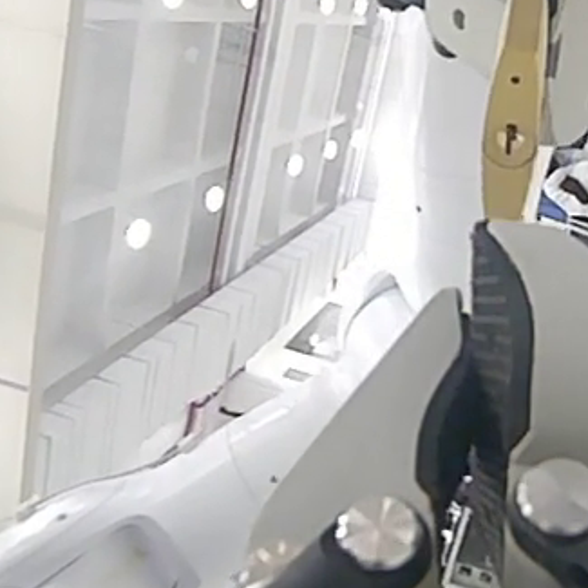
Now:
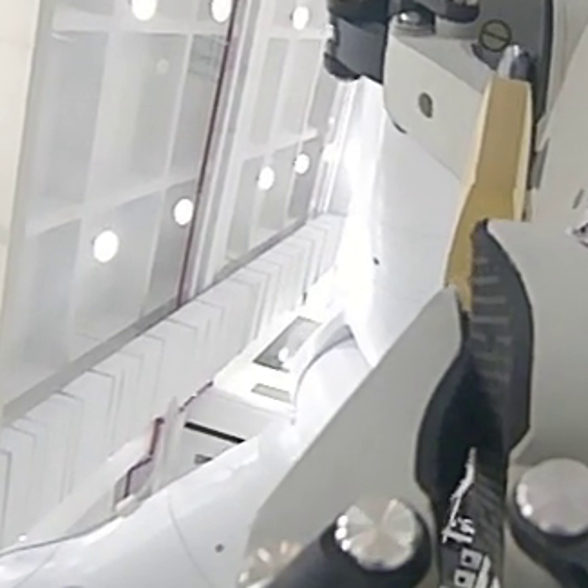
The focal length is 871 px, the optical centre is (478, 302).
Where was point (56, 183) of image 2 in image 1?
[90, 170]
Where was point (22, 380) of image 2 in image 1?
[60, 366]
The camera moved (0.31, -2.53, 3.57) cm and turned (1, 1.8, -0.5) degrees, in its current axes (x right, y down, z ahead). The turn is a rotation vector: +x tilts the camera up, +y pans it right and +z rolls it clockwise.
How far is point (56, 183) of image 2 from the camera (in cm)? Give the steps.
Same point in image 1: (90, 170)
Lens distortion: too large to triangulate
Depth by eye ≈ 438.9 cm
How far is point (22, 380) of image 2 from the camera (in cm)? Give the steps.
Same point in image 1: (60, 366)
Lens distortion: too large to triangulate
Depth by eye ≈ 459.6 cm
